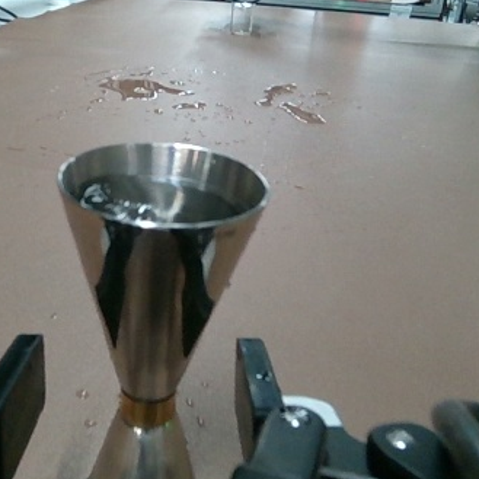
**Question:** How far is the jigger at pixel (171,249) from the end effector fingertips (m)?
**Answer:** 0.07 m

